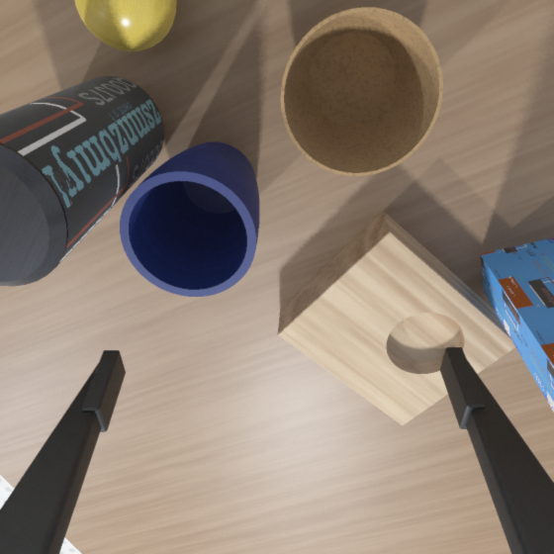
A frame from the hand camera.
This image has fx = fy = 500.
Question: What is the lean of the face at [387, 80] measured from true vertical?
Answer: About 90°

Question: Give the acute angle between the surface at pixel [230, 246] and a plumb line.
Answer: About 5°

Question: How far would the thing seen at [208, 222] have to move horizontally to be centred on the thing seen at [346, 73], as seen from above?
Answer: About 0.092 m

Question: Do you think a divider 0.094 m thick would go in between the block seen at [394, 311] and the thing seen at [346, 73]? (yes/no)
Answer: No

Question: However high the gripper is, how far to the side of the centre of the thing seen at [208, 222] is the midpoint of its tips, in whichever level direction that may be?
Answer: About 0.046 m

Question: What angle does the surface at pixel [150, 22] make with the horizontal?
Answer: About 51°

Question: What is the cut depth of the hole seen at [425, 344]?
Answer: About 0.011 m

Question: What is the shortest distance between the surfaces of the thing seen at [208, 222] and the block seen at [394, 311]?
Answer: About 0.057 m

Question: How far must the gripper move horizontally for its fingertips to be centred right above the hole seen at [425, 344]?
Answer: About 0.114 m

